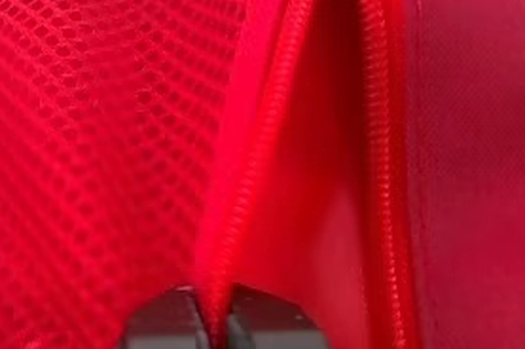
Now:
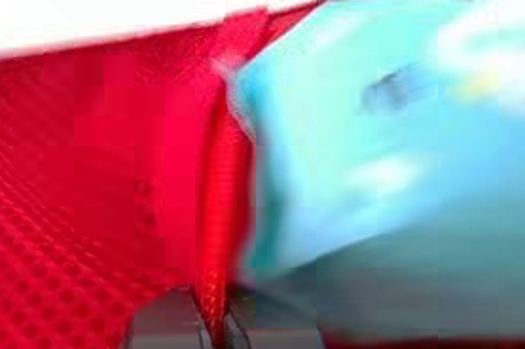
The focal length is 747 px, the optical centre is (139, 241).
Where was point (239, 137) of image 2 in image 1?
moved
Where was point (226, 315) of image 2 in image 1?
on the gripper
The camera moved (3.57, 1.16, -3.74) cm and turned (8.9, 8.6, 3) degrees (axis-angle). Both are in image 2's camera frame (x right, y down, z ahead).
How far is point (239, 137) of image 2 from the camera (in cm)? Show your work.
In image 1: it moved, so can't triangulate
Estimated depth: about 10.3 cm
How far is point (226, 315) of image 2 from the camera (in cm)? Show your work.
In image 1: it moves with the camera, so can't triangulate
Estimated depth: about 8.3 cm
